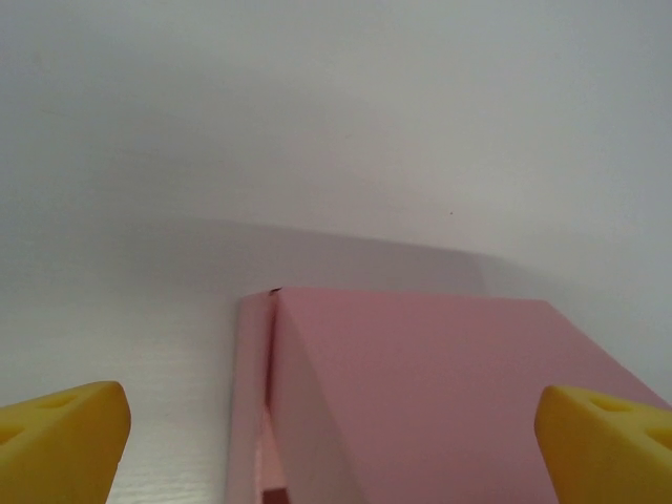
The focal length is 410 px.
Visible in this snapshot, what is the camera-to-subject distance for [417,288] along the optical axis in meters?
0.223

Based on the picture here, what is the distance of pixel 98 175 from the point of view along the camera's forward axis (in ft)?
0.514

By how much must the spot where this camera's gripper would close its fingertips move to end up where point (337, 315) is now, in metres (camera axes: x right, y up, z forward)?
(0.000, 0.010, 0.064)

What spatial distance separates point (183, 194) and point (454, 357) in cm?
12.6

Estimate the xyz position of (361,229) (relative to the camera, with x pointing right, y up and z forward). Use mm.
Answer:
(15, 11, 209)

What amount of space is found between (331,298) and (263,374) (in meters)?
0.040

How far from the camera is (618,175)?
0.320 m

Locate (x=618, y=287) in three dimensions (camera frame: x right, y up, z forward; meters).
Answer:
(0.219, -0.027, 0.311)

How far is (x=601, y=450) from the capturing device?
0.240 ft

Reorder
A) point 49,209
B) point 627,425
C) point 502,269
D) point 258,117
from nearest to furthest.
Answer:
1. point 627,425
2. point 49,209
3. point 258,117
4. point 502,269

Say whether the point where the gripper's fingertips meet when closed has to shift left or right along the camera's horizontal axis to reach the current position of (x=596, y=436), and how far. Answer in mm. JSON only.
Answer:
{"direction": "right", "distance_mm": 46}

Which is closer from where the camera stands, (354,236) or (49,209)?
(49,209)

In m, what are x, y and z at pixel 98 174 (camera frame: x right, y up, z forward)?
(-0.090, 0.030, 0.157)

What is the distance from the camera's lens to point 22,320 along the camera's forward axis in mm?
143

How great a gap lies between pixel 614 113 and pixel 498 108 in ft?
0.442

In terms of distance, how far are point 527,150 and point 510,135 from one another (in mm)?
18

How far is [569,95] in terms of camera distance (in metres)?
0.298

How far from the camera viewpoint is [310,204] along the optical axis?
0.197 metres

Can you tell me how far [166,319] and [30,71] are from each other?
10.4cm

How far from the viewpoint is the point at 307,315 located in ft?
0.497

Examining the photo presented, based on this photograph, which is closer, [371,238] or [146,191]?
[146,191]

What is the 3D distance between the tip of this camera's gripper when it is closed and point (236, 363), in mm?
93

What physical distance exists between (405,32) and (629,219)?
23.7 centimetres

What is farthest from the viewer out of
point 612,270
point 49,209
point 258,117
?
point 612,270

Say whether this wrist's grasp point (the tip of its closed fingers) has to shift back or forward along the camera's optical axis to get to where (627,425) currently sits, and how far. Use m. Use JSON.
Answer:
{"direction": "back", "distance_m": 0.022}

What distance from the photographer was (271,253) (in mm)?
186

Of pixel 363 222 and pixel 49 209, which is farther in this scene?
pixel 363 222
